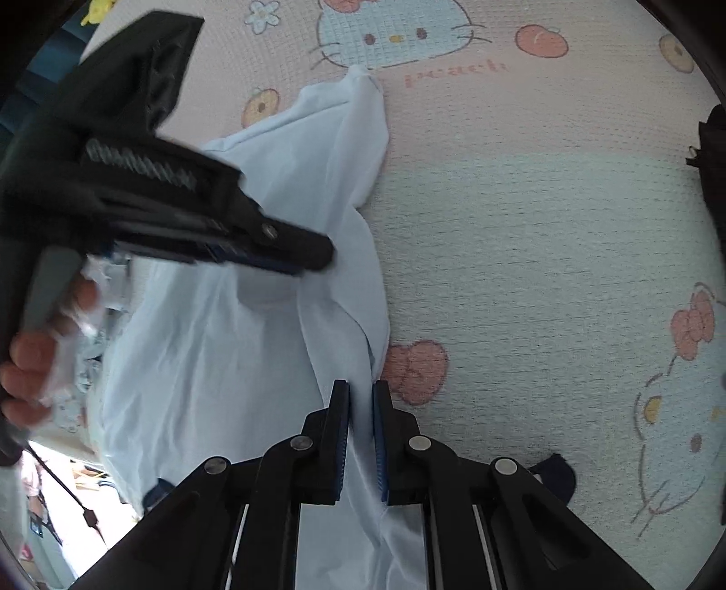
The spot at pixel (208, 404) and the bedcover @ (521, 226) sit about 24.1 cm from each other.
The garment @ (227, 364) is at a depth of 18.2 cm.
The extra depth of the spot at pixel (336, 202) over the spot at pixel (560, 269) is 4.7 cm.
From the viewpoint of this photo, the bedcover @ (521, 226) is 12.7 cm away.
Of the spot at pixel (208, 404) and the spot at pixel (290, 469), the one with the larger depth is the spot at pixel (208, 404).
The estimated distance from the garment @ (227, 364) to the spot at pixel (270, 533) is 15.6 cm.
Looking through the camera, the spot at pixel (187, 338) is about 21.0 cm away.
The 3D distance between the spot at pixel (187, 338) and the spot at pixel (336, 202) comes to 17.0 cm.
